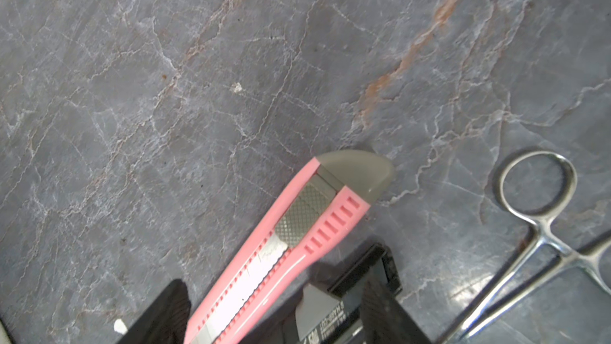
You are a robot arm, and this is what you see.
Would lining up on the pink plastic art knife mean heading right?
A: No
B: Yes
B
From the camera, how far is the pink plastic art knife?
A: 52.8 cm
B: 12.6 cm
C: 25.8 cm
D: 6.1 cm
B
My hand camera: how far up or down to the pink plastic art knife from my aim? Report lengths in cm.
1.0 cm up
